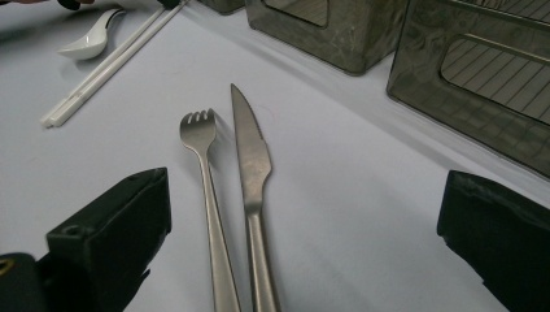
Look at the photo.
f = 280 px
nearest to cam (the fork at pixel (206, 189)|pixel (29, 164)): fork at pixel (206, 189)
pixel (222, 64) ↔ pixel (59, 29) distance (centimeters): 24.7
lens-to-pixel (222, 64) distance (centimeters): 26.4
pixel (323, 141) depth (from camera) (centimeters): 19.4
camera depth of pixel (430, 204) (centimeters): 15.7
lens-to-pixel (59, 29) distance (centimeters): 34.9
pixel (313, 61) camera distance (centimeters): 25.2
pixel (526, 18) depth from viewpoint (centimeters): 12.9
